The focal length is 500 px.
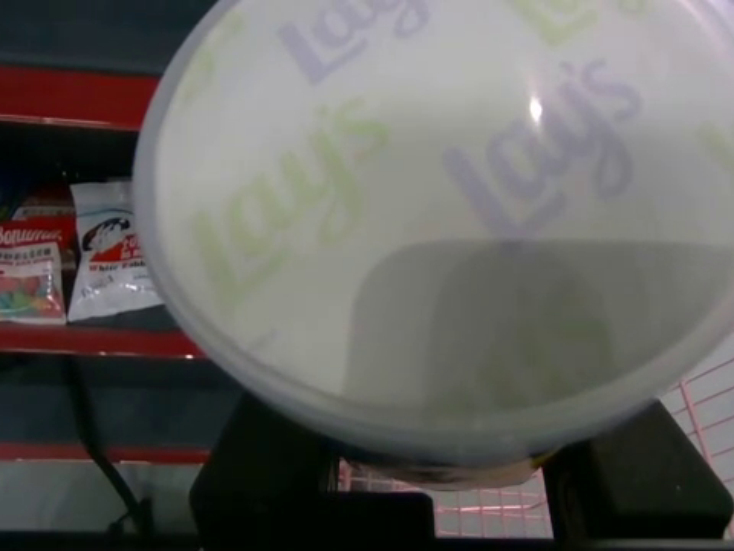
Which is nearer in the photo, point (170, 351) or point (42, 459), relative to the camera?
point (170, 351)

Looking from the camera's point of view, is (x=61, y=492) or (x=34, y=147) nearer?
(x=34, y=147)

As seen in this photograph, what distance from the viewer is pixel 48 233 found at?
2.460 ft

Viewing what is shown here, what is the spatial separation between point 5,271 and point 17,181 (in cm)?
18.8

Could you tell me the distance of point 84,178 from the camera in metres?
0.869

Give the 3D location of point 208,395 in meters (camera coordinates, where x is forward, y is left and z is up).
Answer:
(1.051, 0.327, -0.249)

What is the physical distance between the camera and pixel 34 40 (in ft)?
1.297

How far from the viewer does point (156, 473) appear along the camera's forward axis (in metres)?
1.035

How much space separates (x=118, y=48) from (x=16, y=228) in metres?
0.499

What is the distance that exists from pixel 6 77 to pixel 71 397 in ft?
2.794

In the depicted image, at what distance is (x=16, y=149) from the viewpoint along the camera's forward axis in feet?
2.694

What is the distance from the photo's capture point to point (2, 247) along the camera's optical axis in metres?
0.742

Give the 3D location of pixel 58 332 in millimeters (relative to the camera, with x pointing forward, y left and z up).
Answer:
(716, 429, -80)

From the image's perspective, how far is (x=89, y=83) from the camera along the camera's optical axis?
1.259 feet

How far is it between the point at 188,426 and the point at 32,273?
1.451 feet

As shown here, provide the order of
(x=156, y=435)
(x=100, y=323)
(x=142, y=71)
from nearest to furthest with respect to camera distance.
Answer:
1. (x=142, y=71)
2. (x=100, y=323)
3. (x=156, y=435)

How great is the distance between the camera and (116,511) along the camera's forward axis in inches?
39.82
